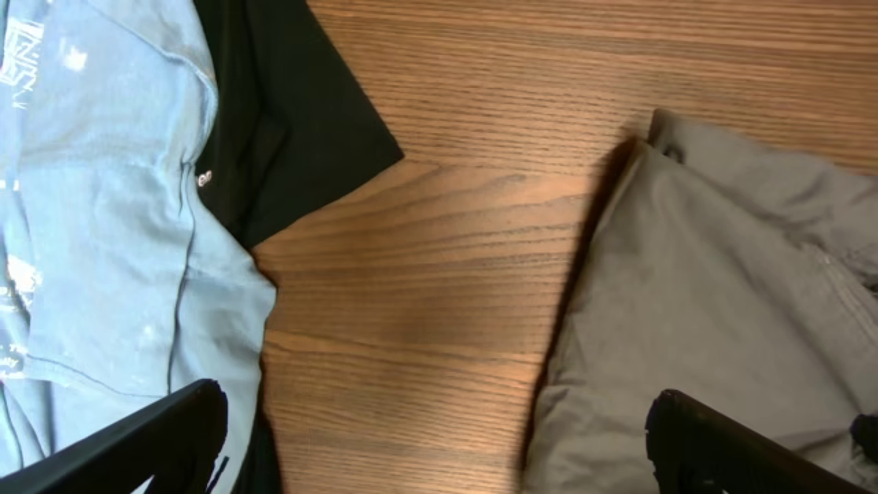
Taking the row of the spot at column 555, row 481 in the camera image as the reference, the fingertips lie above it.
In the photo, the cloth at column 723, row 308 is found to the right of the gripper.
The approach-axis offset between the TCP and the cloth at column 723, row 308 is 0.18 meters.
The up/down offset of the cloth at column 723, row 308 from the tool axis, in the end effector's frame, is 0.09 meters down.
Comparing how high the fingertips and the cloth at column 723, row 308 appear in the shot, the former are lower.
